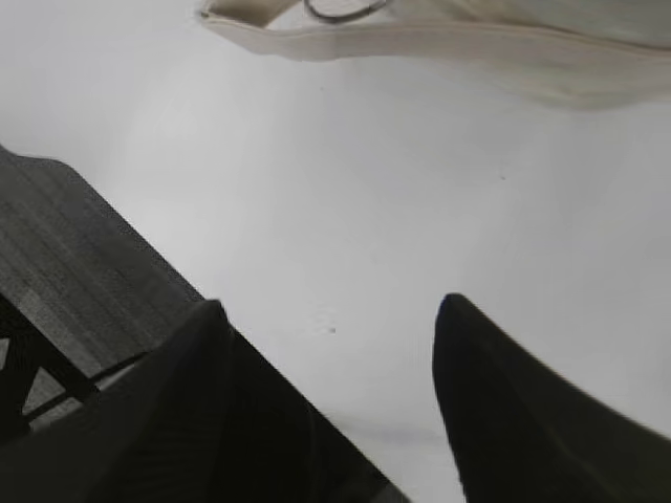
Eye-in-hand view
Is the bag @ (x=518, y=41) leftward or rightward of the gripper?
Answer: right
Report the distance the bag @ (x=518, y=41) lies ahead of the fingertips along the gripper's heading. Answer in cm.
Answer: 12.2
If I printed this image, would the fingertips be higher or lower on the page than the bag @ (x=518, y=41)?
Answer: lower
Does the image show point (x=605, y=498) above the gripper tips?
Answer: no
